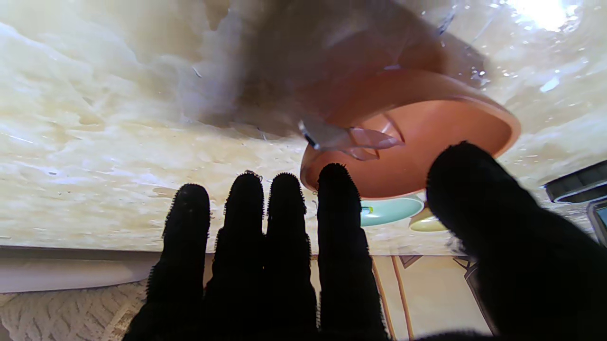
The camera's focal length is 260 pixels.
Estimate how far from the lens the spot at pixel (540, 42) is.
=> 0.117 metres
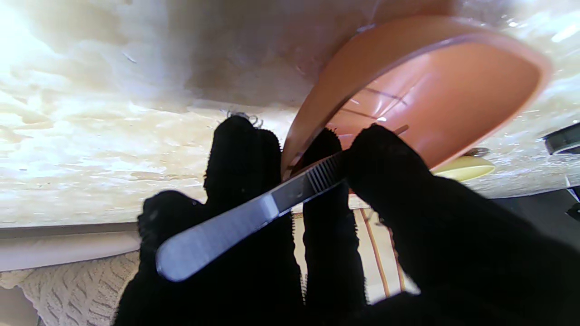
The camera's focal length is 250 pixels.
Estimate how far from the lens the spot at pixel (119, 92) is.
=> 0.117 metres
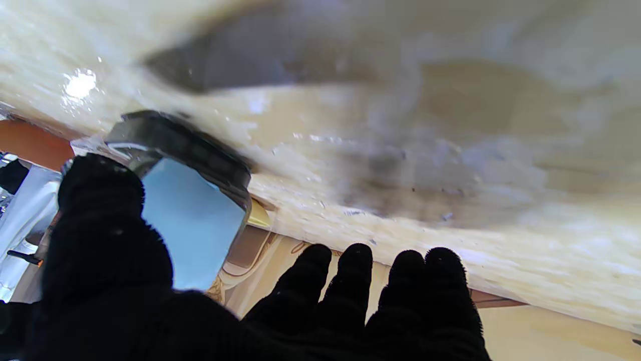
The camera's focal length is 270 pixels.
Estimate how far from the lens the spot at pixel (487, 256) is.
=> 0.203 metres
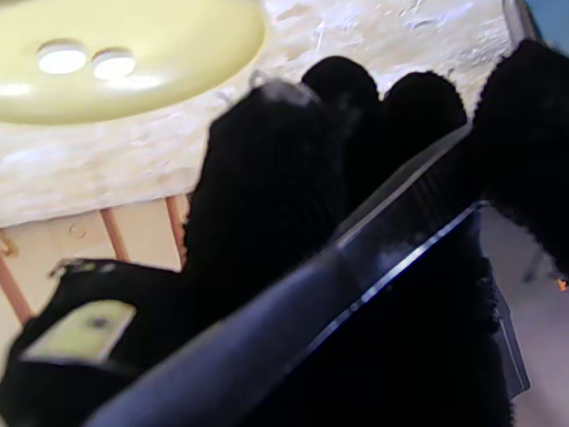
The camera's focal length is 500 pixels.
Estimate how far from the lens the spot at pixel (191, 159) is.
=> 0.417 metres
